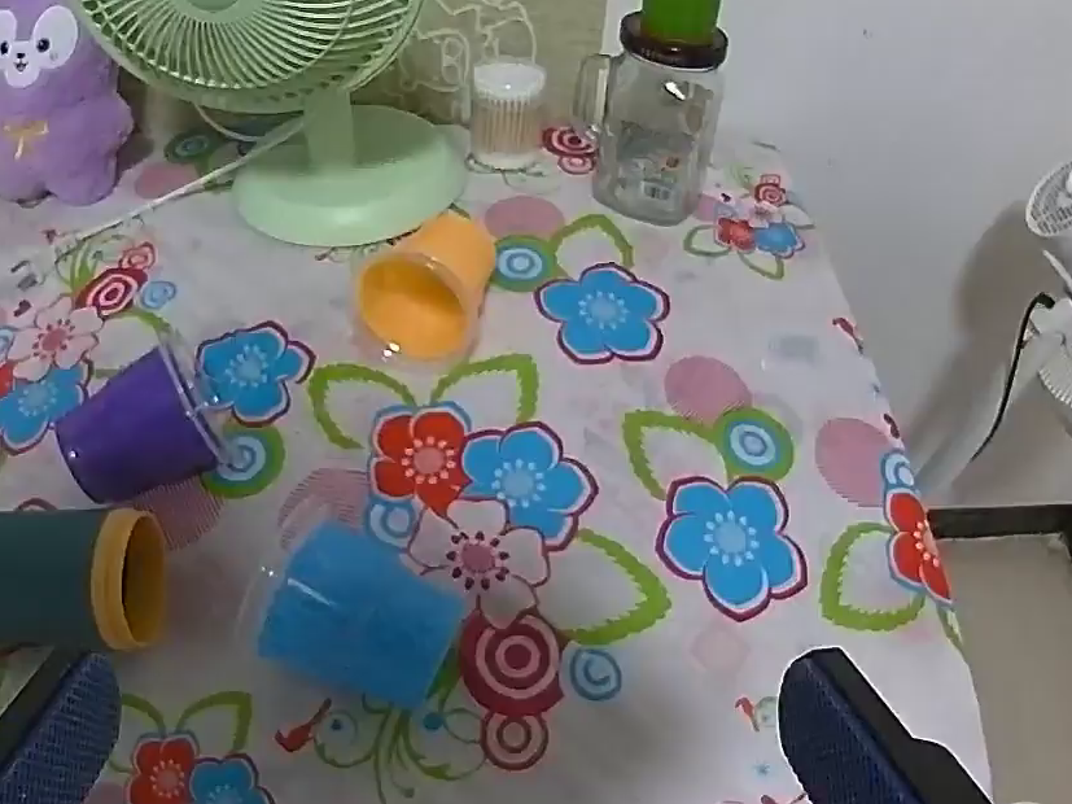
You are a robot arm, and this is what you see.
(1) Determine the physical width of the blue cup at 341,614.
Solution: About 7.8 centimetres
(2) Q: distance between the orange cup at 414,292 and the purple cup at 140,432?
Solution: About 19.5 centimetres
